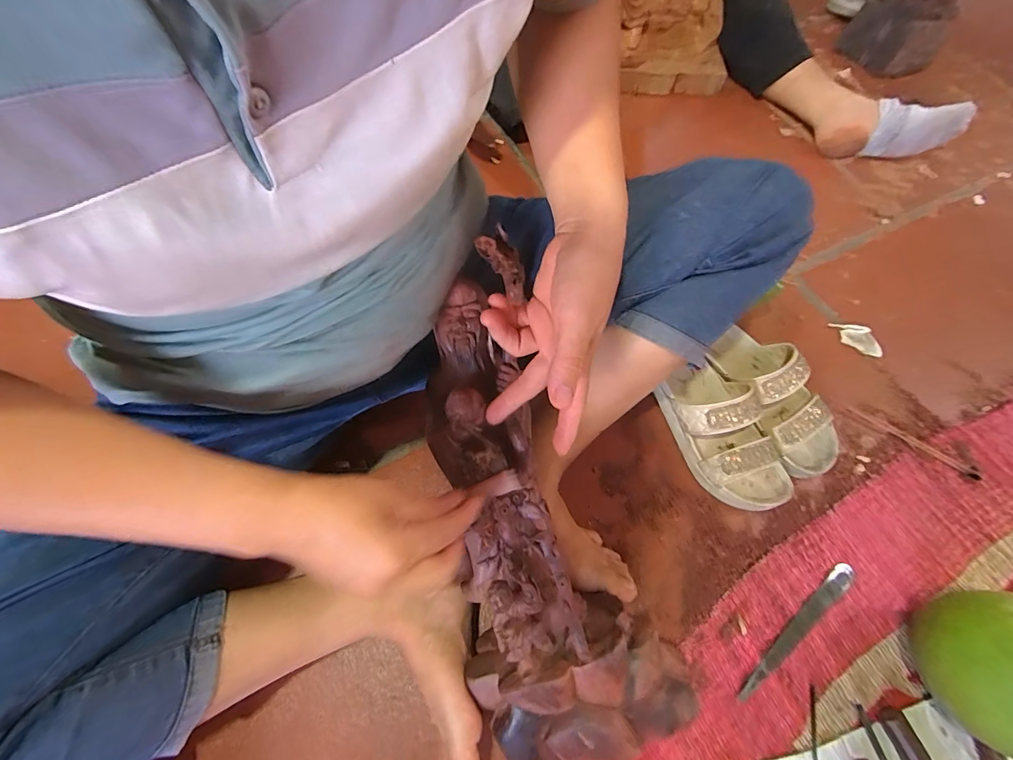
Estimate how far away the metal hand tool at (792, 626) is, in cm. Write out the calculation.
Edges: (850, 566), (738, 698)
Physical size parallel to the image plane ~ 18.1 cm
Size in pixels = sqrt((850 - 738)**2 + (698 - 566)**2) = 173 px
Focal length ~ 430 px
Distance from the camera = focal length * physical size / size in pixels = 430 * 18.1 / 173 = 45.0 cm
